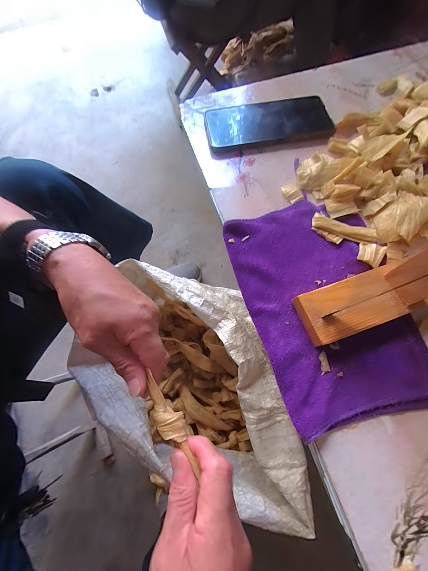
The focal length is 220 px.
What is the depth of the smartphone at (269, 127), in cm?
30.0
